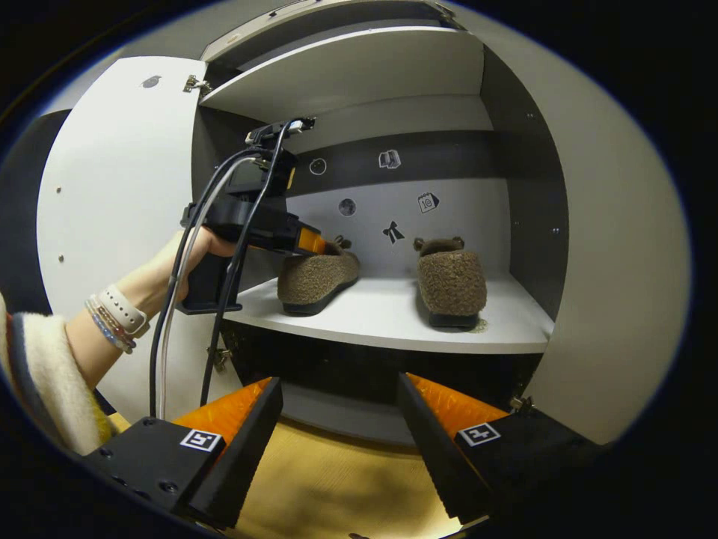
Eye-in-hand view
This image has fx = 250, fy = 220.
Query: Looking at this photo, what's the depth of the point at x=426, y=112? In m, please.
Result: Roughly 0.382 m.
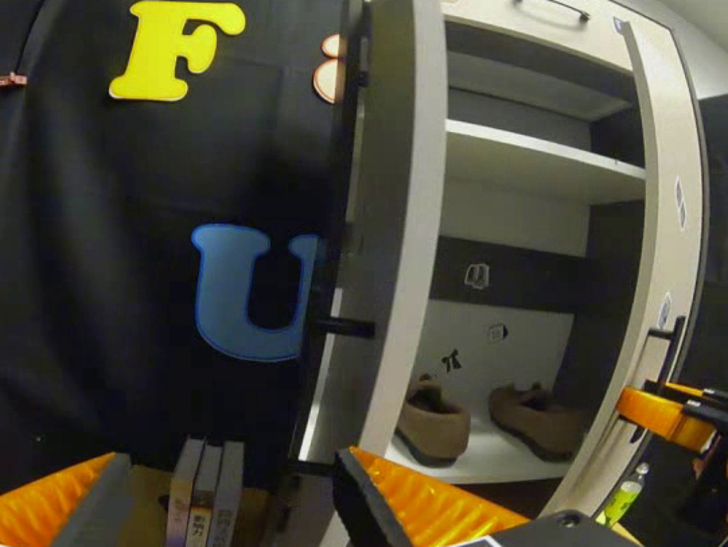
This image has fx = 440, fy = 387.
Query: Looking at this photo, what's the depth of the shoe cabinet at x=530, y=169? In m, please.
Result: Roughly 0.611 m.
